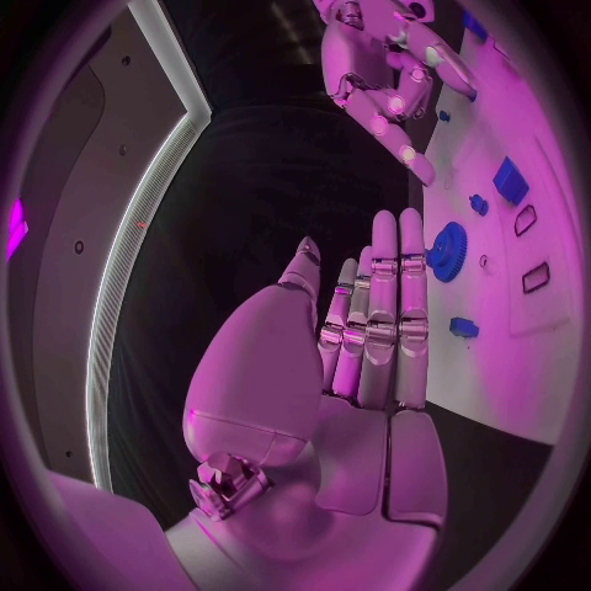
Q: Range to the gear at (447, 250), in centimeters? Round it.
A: 15 cm or so.
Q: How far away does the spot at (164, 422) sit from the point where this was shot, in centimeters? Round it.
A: Depth: 54 cm.
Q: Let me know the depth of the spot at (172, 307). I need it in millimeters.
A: The camera is 651 mm from the spot at (172, 307).
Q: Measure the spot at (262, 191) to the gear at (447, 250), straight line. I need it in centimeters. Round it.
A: ~71 cm
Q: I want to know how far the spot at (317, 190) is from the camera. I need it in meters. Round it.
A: It's roughly 0.64 m from the lens.
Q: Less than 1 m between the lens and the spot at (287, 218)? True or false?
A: true
